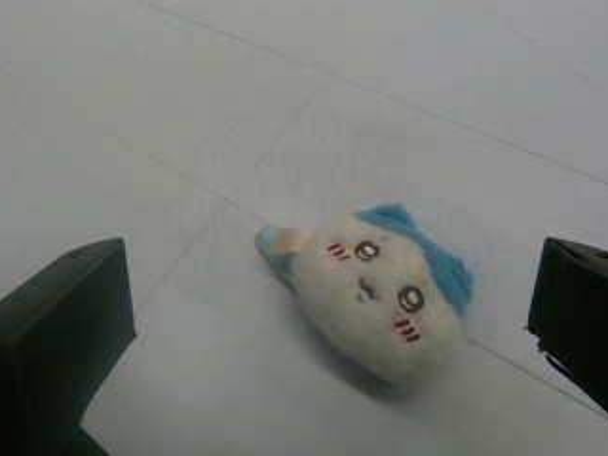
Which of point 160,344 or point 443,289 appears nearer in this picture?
point 443,289

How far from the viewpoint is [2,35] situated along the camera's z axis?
0.273 meters

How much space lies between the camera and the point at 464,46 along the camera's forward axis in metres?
0.227

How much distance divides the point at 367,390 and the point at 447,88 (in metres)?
0.155

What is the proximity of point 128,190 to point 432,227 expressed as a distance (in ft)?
0.482

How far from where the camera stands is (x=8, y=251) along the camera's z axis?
0.195 m

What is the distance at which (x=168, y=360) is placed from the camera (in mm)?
166

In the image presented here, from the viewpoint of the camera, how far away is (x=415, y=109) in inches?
8.30

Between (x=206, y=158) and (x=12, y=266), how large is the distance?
10.5 centimetres

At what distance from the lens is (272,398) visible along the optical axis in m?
0.156

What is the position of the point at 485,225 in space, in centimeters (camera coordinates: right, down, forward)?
(7.8, -0.1, 18.0)

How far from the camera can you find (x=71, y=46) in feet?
0.851

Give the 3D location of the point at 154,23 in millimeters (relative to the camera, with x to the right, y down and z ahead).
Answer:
(-96, -131, 261)

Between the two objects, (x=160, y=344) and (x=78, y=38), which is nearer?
(x=160, y=344)

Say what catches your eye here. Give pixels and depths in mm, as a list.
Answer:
- plush toy [377,291]: 135 mm

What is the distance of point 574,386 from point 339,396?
8.4 cm

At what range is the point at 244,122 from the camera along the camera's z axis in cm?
21.7

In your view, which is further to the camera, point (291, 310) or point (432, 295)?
point (291, 310)
